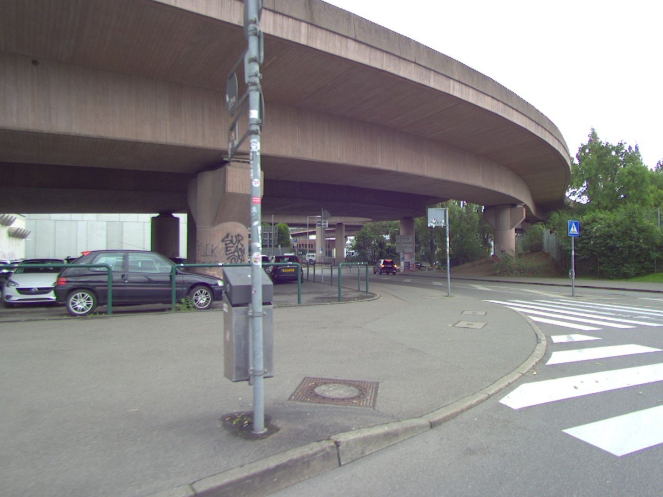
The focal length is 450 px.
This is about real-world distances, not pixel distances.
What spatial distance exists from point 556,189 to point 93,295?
188ft

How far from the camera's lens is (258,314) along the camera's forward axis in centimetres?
912

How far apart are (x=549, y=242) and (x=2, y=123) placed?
141ft

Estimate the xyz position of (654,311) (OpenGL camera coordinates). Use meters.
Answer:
(8.37, -1.58, -11.58)

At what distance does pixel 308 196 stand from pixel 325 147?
14.1 m

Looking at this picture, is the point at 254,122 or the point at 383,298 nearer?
the point at 254,122

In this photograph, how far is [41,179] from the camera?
22.1 m

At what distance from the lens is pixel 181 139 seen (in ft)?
49.0

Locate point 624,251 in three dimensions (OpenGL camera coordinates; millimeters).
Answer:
(19020, -219, -29008)

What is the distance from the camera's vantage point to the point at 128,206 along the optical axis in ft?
99.1

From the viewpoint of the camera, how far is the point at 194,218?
18.1m

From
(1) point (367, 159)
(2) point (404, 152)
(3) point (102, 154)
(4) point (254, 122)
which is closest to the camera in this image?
(4) point (254, 122)

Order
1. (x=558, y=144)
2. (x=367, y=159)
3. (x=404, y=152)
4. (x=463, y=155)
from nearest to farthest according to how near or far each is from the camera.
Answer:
(x=367, y=159)
(x=404, y=152)
(x=463, y=155)
(x=558, y=144)

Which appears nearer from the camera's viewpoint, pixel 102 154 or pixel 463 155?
pixel 102 154

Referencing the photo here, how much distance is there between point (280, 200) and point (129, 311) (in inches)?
877

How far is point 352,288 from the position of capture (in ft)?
58.9

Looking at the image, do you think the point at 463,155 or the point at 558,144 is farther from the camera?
the point at 558,144

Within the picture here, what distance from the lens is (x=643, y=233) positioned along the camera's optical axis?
28.7 metres

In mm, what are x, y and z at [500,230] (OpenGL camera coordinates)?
(16133, 1615, -42892)

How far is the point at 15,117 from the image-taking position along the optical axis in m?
12.4

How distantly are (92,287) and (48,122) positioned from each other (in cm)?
605

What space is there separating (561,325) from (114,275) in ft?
30.3

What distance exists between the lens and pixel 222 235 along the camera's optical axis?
1686 centimetres
